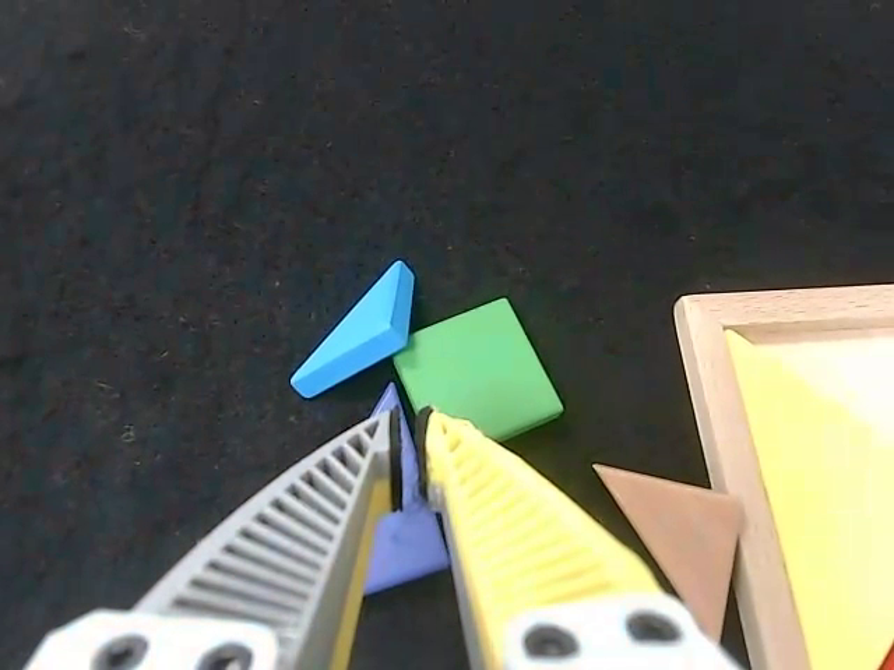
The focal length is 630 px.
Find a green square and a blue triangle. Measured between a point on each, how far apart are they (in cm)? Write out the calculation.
Green square: at (479, 366), depth ≈ 16.8 cm
Blue triangle: at (356, 337), depth ≈ 16.5 cm
Gap in the image plane ≈ 3.3 cm
Depth gap = 16.8 - 16.5 = 0.3 cm
Total distance = √(gap in the image plane² + depth gap²) = √(3.3² + 0.3²) = 3.3 cm
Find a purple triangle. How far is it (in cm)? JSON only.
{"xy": [398, 546], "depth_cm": 14.9}
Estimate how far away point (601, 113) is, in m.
0.214
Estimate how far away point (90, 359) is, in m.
0.180
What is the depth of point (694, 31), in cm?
22.9
